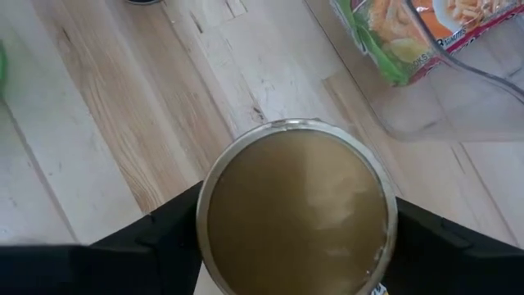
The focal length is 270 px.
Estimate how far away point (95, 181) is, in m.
0.179
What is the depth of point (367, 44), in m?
0.169
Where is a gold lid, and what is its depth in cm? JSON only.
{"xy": [296, 206], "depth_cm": 7.6}
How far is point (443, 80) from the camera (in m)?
0.206
